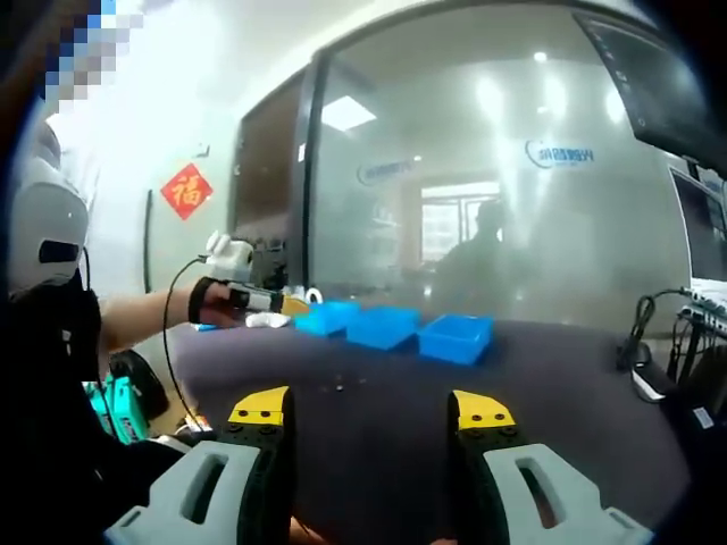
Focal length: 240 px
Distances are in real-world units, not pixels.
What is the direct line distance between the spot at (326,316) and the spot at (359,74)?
111.9 cm
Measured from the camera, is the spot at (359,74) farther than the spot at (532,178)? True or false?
True
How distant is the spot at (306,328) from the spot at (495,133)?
81.6 cm
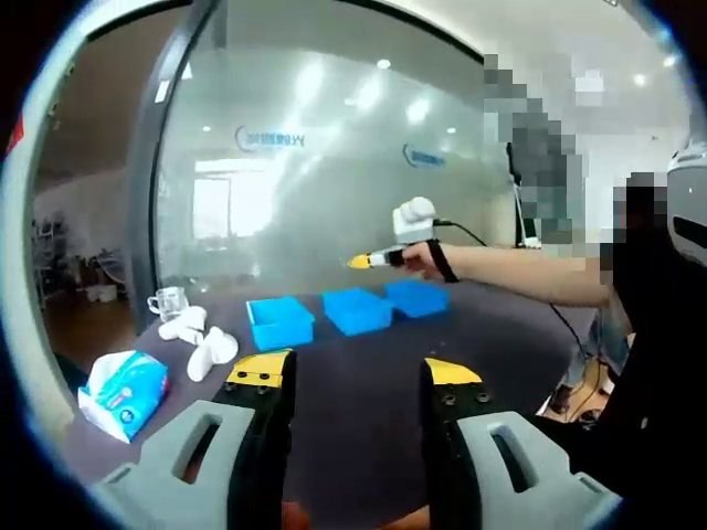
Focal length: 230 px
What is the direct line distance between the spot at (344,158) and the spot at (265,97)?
38.0 cm
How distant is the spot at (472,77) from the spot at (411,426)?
166.6 cm
